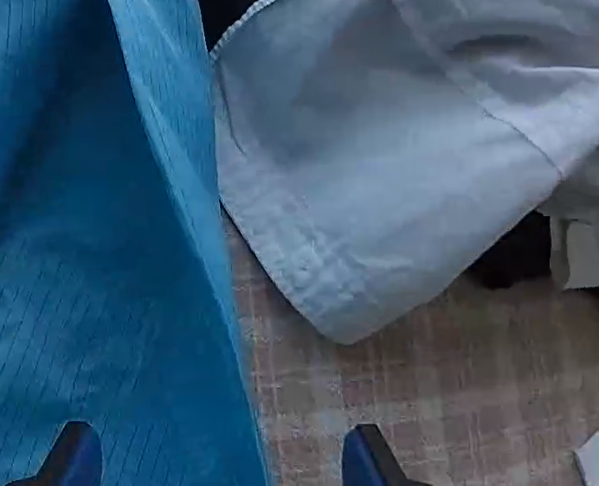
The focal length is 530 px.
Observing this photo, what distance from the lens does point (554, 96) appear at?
196 millimetres

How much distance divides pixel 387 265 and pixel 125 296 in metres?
0.101

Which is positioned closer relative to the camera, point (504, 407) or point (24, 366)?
point (24, 366)

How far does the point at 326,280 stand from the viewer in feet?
0.687

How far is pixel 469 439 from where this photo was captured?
0.698ft

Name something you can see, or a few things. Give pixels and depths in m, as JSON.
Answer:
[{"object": "pale blue-white shirt", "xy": [392, 151], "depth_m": 0.212}]

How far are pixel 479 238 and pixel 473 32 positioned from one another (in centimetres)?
8.7

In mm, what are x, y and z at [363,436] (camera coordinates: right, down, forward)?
(14, 40, 106)

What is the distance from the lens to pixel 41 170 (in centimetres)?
20.1

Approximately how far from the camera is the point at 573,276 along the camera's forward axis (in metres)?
0.231

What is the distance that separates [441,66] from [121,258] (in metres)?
0.154

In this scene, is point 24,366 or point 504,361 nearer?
point 24,366

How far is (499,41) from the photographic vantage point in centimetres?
20.5

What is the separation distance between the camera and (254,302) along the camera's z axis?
0.208 meters

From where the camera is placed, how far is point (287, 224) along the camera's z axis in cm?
21.9

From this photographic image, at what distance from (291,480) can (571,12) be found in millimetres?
222

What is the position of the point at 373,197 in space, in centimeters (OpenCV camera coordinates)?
(2.9, -1.8, 20.9)
